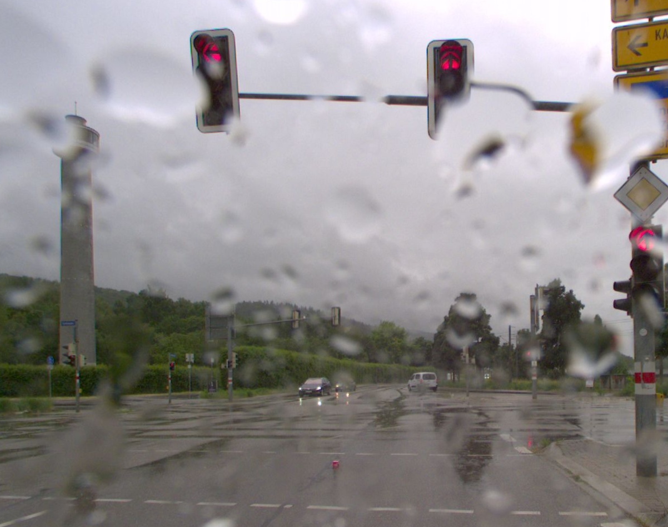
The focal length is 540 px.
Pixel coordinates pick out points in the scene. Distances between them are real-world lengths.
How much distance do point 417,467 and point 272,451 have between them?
3.68 meters

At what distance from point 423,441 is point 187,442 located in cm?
540

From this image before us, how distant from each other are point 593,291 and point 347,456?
514 centimetres

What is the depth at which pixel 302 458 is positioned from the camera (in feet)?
30.3

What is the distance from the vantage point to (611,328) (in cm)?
718

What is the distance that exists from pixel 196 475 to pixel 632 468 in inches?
256

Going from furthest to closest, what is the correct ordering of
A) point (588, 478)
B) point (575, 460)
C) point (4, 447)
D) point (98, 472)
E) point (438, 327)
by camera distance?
point (438, 327)
point (4, 447)
point (98, 472)
point (575, 460)
point (588, 478)

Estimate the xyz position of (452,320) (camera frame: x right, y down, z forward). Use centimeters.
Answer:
(1186, 548, 5235)

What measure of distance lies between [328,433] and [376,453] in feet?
13.7

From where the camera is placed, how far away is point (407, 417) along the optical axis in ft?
58.0

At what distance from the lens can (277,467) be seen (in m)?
8.48

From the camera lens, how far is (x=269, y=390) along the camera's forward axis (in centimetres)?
4713

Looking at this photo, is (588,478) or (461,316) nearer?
(588,478)

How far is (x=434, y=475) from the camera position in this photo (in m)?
7.29

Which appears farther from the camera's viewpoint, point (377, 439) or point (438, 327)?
point (438, 327)

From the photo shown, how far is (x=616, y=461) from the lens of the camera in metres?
7.57

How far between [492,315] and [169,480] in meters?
48.3

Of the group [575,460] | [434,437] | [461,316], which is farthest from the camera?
[461,316]

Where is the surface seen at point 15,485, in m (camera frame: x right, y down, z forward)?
(-4.45, 3.14, 7.97)

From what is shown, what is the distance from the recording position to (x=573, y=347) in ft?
139

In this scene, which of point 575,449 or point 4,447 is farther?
point 4,447

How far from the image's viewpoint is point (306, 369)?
59.5 metres

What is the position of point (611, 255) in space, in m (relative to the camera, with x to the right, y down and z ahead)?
(4.02, -0.15, 7.44)
